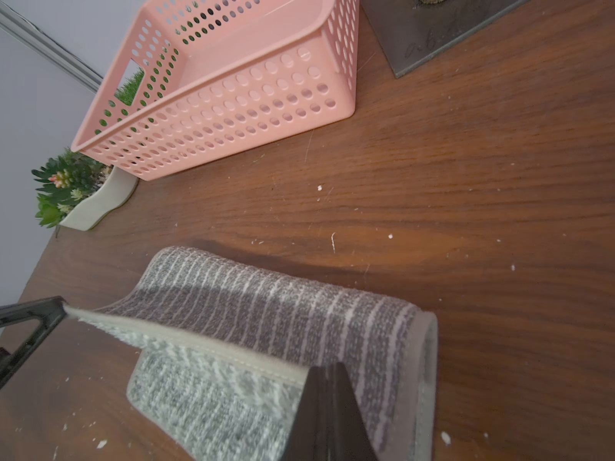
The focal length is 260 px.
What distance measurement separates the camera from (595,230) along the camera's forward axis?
0.121m

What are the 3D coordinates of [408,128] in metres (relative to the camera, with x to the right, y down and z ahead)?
(0.078, -0.074, 0.197)

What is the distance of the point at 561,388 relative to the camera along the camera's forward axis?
0.110m

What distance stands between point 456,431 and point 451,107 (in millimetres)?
189

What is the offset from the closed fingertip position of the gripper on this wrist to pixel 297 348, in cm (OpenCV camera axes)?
(-0.9, 1.2, 5.4)

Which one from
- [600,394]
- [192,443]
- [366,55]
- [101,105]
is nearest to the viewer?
[600,394]

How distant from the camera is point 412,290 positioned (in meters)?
0.156

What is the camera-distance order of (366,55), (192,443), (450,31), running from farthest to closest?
(366,55) > (450,31) > (192,443)

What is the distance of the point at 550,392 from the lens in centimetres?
11.1

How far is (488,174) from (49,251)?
0.796 metres

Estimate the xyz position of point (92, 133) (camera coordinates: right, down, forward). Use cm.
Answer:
(-27.7, -11.6, 34.2)

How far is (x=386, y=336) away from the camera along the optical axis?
0.122 meters

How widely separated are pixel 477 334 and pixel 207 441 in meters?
0.178

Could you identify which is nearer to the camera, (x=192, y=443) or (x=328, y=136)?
(x=192, y=443)

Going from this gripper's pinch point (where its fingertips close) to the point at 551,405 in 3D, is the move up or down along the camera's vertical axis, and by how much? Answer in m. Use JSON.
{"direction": "down", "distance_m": 0.021}

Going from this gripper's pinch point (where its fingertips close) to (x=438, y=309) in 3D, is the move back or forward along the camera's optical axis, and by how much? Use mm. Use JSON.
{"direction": "forward", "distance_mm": 50}

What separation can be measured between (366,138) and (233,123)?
0.129 metres

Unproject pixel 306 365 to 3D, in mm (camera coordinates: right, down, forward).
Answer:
(0, 69, 141)

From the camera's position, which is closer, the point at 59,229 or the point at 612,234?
the point at 612,234

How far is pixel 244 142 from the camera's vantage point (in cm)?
27.7

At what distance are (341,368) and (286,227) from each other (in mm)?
150

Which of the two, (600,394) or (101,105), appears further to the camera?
(101,105)

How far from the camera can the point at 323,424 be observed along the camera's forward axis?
6.7 cm

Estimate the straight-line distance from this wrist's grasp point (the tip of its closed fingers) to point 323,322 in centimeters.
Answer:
5.3

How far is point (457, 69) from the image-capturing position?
0.636ft

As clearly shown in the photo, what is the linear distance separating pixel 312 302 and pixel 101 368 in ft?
0.988

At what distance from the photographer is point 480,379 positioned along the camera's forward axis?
12.5 centimetres
